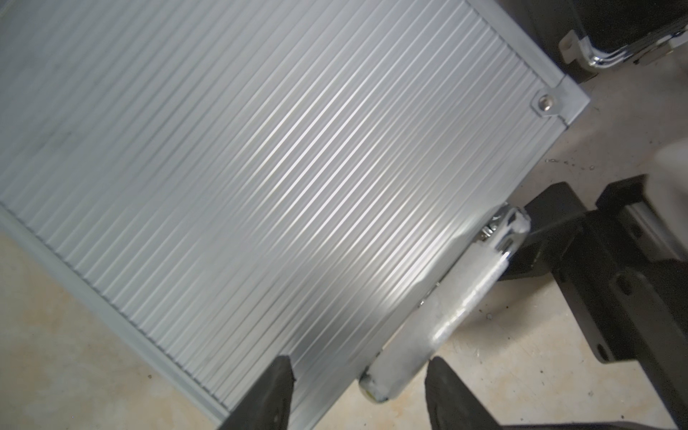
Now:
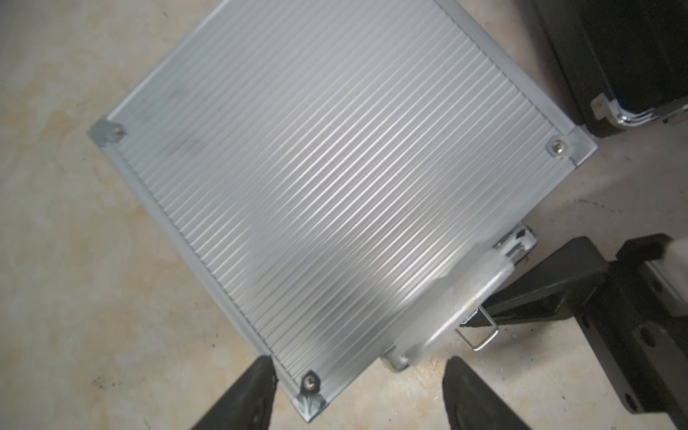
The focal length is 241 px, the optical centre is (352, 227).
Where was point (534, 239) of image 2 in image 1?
moved
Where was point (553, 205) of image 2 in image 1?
hidden
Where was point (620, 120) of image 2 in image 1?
[592, 62]
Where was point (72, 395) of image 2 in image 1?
out of view
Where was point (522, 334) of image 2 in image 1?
[497, 313]
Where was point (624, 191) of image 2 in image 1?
[594, 145]
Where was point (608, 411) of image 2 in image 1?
[585, 379]
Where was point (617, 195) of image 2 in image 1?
[587, 150]
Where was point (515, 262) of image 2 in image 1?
moved
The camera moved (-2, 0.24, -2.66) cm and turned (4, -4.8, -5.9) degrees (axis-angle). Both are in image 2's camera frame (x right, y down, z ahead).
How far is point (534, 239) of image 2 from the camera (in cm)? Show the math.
In image 1: it moved, so can't triangulate
Depth by eye ~ 11.7 cm
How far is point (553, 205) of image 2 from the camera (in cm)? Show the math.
In image 1: hidden, so can't triangulate
Depth by eye ~ 18.1 cm
